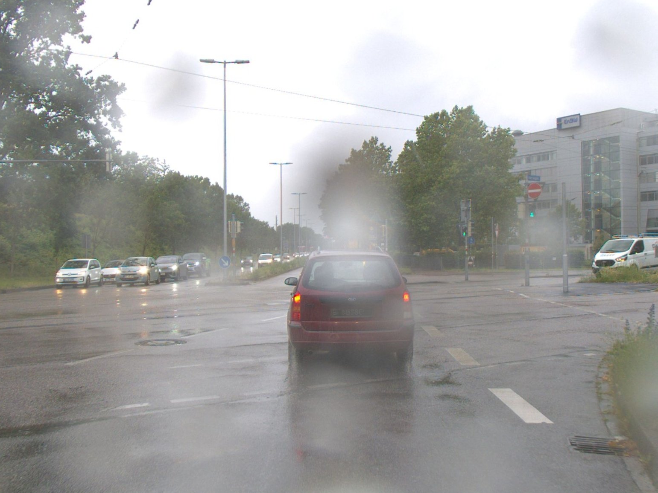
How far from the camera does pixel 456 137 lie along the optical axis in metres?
67.9

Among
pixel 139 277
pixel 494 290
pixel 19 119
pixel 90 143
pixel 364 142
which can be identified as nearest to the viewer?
pixel 494 290

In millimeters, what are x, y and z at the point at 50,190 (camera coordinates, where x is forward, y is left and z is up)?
(41988, 16945, 3263)

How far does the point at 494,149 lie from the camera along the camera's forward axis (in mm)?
67762

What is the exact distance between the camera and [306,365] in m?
8.12

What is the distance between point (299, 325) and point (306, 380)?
62 cm

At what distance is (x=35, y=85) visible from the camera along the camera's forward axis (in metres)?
42.7

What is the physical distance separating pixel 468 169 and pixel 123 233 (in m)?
33.6

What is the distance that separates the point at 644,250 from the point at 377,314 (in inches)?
1195

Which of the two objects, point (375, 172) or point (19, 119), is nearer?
point (19, 119)

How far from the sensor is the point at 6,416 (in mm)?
6676

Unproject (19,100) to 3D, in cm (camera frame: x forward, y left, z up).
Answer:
(4950, 2220, 998)

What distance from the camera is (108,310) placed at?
18.7 metres

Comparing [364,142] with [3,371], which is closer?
[3,371]

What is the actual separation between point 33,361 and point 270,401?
3.77m

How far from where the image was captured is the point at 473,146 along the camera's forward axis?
223ft

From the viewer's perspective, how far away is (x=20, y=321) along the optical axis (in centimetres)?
1573

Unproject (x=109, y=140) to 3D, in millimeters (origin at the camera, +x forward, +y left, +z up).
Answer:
(50853, 16202, 7473)

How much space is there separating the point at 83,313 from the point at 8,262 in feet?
127

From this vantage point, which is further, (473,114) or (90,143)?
(473,114)

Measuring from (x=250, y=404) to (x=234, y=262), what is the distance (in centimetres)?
2559

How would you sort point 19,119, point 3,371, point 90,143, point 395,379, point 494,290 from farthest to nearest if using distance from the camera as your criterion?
point 90,143 > point 19,119 > point 494,290 > point 3,371 > point 395,379

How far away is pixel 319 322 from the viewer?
8151 mm
